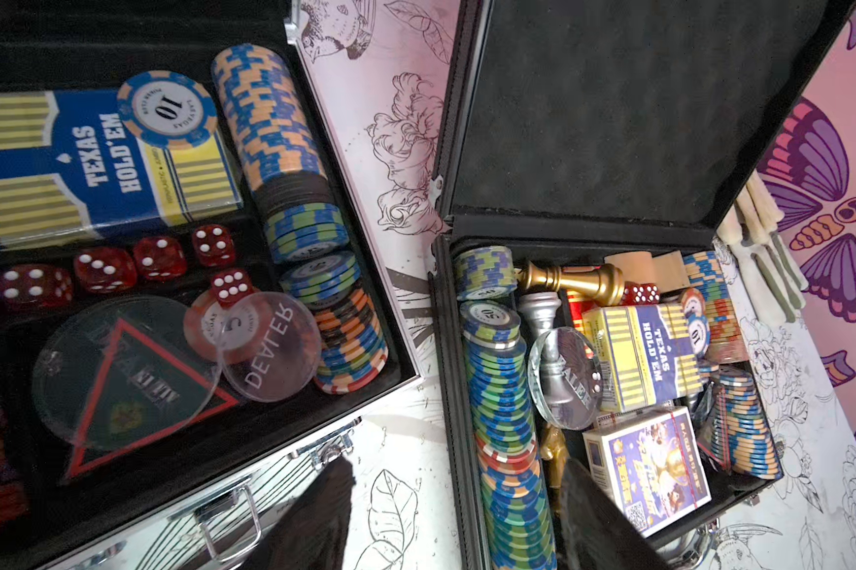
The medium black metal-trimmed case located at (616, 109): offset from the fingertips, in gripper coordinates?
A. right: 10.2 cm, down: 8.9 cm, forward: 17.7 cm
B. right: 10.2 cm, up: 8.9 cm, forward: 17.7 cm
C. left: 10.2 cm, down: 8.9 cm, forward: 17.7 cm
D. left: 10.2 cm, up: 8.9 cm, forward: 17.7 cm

B

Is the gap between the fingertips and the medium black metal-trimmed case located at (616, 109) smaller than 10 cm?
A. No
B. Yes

A

